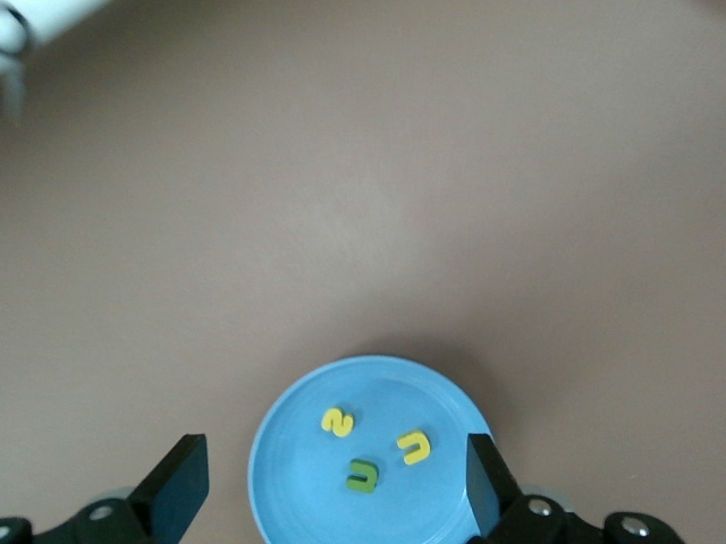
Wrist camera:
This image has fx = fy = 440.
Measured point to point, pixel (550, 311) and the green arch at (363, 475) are 207mm apart.
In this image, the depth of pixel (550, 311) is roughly 364mm.
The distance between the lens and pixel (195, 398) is 369mm.
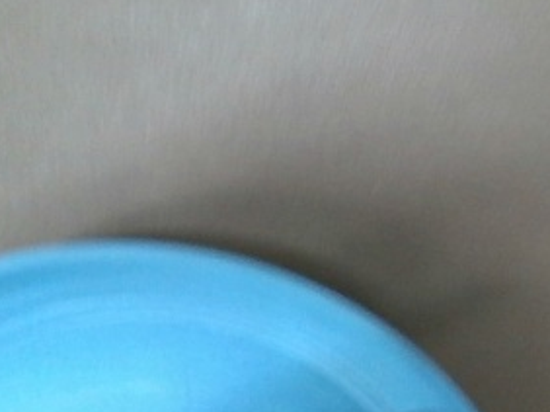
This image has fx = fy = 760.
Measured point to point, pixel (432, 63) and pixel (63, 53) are 85mm apart.
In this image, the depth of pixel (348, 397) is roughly 181mm.
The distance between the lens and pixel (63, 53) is 183mm.
